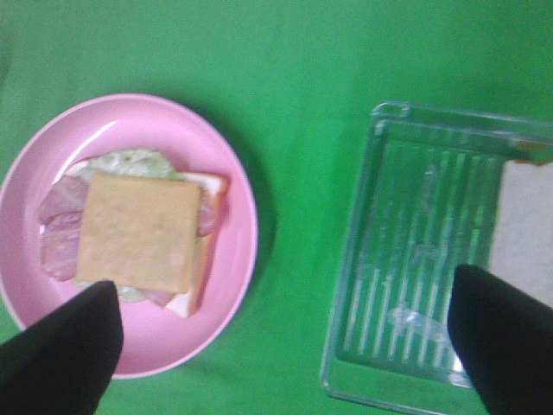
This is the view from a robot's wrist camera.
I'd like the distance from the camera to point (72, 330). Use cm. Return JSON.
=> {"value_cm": 9.4}
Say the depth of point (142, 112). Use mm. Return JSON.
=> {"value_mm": 343}
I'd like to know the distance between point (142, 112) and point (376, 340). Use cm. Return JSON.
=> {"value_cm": 25.4}
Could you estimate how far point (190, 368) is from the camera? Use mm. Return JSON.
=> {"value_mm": 352}
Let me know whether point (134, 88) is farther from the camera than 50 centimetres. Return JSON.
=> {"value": false}
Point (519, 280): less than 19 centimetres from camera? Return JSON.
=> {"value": false}
